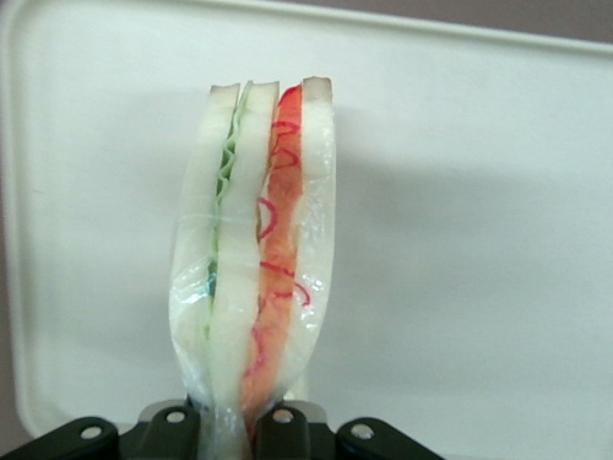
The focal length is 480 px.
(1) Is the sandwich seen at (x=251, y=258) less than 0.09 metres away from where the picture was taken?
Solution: no
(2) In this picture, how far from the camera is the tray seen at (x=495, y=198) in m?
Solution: approximately 0.255 metres
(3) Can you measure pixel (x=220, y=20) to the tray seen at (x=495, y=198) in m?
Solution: approximately 0.166 metres
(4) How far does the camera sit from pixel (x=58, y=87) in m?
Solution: approximately 0.228 metres
